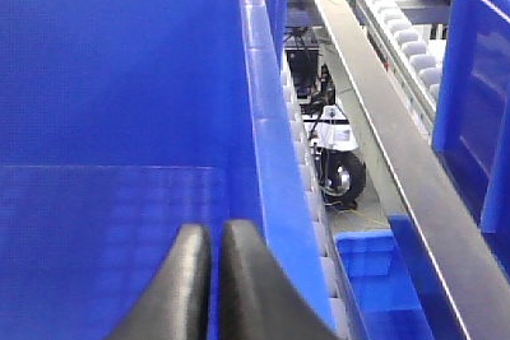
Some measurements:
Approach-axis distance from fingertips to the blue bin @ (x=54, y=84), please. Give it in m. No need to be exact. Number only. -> 0.33
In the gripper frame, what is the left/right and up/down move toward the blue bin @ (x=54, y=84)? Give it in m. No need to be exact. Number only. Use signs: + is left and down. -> [0.11, 0.08]
